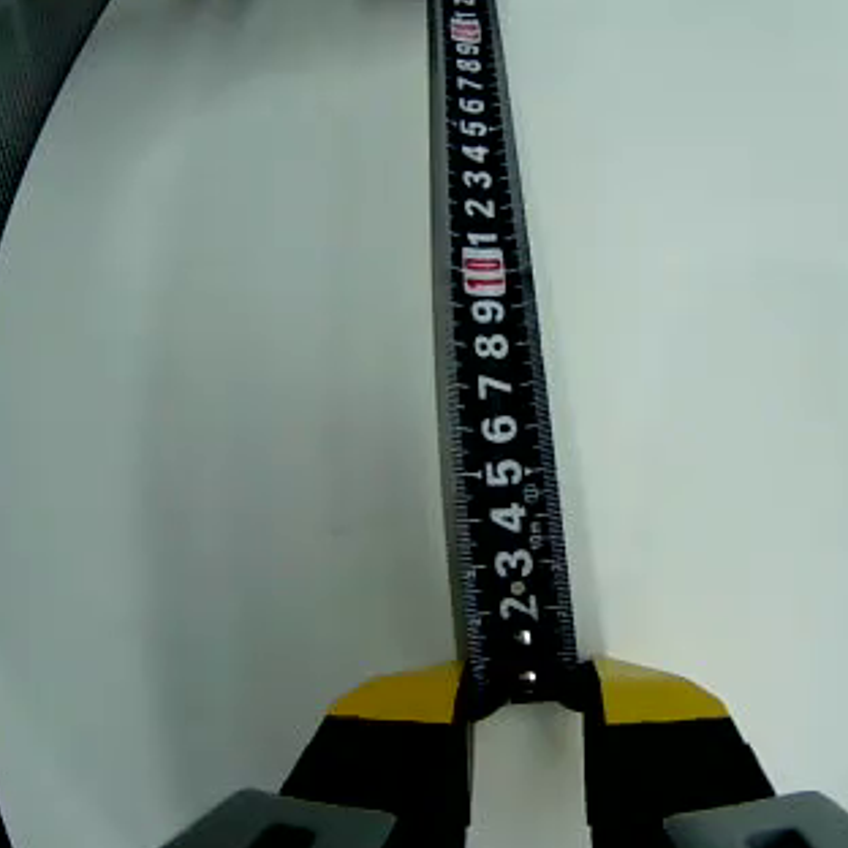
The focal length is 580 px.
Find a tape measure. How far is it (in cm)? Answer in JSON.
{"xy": [504, 493], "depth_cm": 12.3}
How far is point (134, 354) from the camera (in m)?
0.15
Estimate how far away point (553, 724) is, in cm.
12.0
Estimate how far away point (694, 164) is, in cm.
16.0
